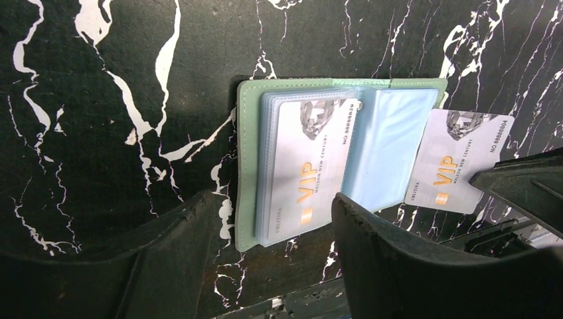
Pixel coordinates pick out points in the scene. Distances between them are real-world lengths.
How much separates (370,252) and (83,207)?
0.408 feet

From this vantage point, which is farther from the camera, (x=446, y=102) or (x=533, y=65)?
(x=533, y=65)

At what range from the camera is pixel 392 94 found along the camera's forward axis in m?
0.175

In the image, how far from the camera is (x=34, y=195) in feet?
0.388

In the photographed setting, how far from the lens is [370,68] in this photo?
0.175 metres

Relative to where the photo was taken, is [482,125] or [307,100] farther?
[482,125]

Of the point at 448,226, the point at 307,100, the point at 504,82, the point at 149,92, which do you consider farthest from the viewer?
the point at 448,226

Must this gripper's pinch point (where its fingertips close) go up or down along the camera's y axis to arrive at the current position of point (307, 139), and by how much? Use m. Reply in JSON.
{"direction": "up", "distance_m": 0.030}

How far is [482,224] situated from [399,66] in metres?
0.306

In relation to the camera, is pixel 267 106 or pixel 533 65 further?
pixel 533 65

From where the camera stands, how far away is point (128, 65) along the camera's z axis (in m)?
0.115

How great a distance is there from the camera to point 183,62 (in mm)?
125

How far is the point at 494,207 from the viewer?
1.206 ft

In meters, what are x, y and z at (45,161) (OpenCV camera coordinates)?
(-0.094, 0.000, 0.115)

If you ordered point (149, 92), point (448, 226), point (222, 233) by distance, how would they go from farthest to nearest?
point (448, 226) > point (222, 233) > point (149, 92)

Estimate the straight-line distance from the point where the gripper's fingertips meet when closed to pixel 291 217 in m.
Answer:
0.034

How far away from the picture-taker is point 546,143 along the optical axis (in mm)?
363

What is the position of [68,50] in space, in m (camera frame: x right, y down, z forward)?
(-0.076, -0.041, 0.104)

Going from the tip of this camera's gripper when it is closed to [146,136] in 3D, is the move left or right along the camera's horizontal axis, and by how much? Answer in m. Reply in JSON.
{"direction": "left", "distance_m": 0.057}

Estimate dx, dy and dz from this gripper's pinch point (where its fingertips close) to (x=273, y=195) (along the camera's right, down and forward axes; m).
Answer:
(0.001, 0.001, 0.013)

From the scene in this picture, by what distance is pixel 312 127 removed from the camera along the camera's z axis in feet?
0.509

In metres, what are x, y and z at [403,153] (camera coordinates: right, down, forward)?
(0.092, -0.006, 0.207)

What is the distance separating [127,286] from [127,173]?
0.082 m

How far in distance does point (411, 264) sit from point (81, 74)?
0.127m

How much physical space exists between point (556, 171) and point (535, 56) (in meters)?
0.133

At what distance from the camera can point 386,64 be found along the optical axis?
0.590ft
